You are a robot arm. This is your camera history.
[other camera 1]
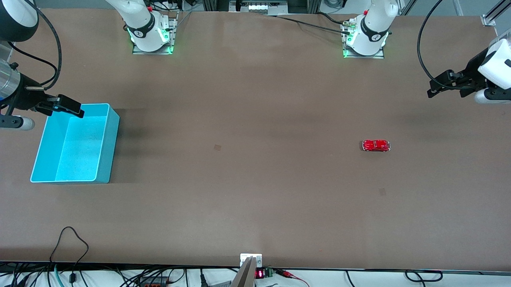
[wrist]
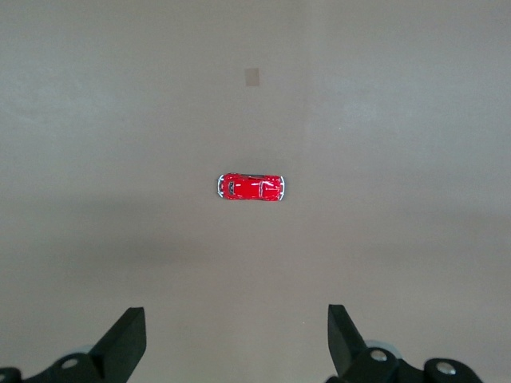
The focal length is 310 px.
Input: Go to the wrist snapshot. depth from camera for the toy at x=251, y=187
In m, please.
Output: Roughly 0.537 meters.
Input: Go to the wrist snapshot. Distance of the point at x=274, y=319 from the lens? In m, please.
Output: Roughly 0.608 meters.
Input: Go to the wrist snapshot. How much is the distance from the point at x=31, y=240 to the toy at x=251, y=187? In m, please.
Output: Roughly 0.414 meters.
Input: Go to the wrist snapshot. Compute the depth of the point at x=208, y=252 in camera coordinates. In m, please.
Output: Roughly 0.581 meters.
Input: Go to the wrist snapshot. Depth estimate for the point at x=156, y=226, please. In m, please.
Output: Roughly 0.568 meters.
